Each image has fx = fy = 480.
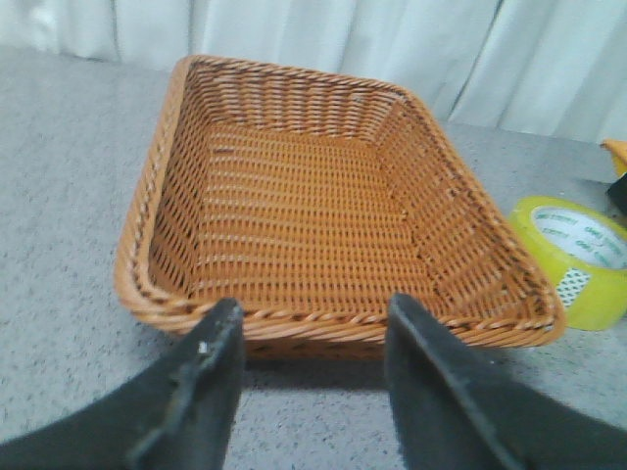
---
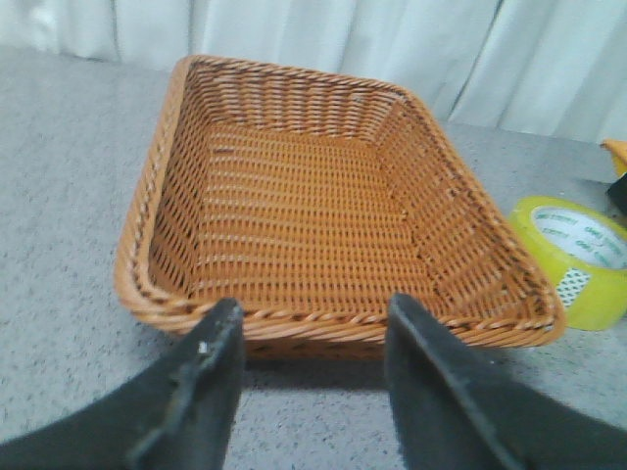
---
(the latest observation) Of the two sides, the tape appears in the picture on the right.
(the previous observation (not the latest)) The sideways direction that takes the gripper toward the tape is right.
